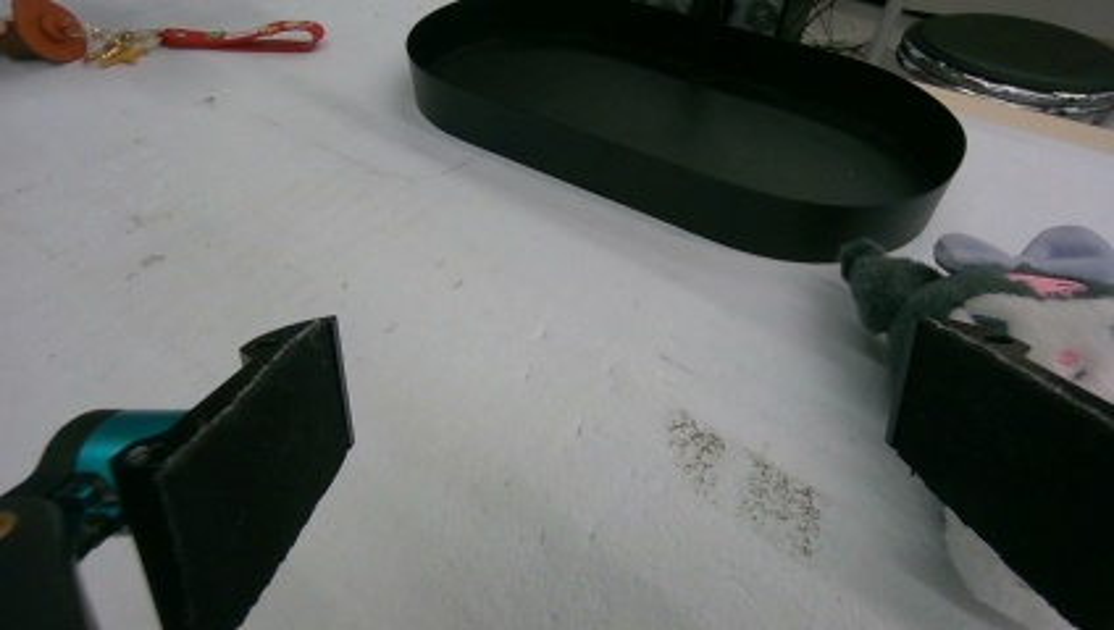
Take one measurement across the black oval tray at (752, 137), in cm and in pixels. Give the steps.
Real size: about 28.1 cm
Edges: (409, 44), (940, 195)
Size in pixels = sqrt((940 - 409)^2 + (195 - 44)^2) = 552 px
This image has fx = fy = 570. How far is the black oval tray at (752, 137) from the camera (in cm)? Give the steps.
Distance = focal length * real size / size in pixels = 570 * 28.1 / 552 = 29.0 cm
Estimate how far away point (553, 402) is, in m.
0.187
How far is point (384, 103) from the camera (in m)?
0.328
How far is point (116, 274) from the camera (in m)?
0.226
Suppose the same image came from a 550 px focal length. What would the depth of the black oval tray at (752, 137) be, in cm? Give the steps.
Distance = focal length * real size / size in pixels = 550 * 28.1 / 552 = 28.0 cm
